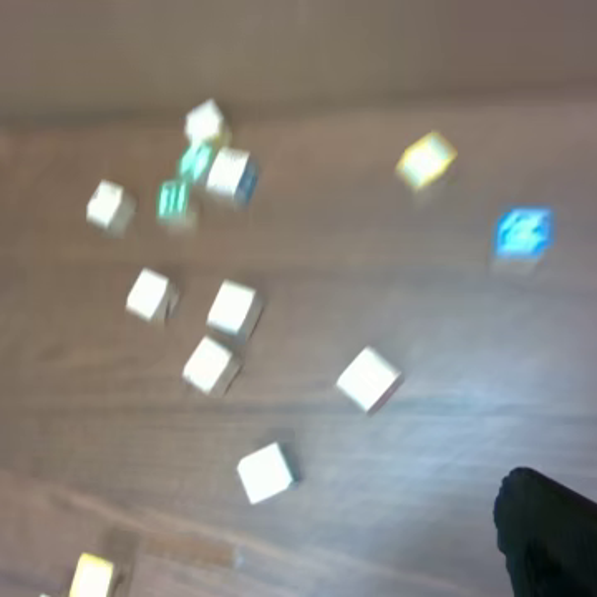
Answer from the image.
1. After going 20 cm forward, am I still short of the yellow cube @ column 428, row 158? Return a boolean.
true
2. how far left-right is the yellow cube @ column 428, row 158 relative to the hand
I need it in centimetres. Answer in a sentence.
The lateral offset of the yellow cube @ column 428, row 158 from the gripper fingertips is 14.3 cm right.
